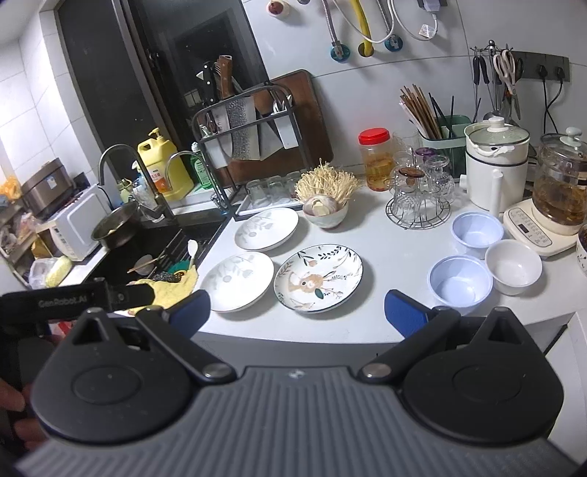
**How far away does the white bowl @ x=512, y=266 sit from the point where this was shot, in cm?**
Maybe 40 cm.

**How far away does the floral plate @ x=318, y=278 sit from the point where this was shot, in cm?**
Maybe 55 cm.

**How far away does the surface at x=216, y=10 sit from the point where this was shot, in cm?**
Maybe 68 cm.

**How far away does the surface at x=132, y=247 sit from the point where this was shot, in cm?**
Maybe 118 cm.

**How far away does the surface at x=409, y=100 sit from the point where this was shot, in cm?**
Maybe 61 cm.

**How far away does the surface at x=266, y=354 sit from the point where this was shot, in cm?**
Maybe 49 cm.

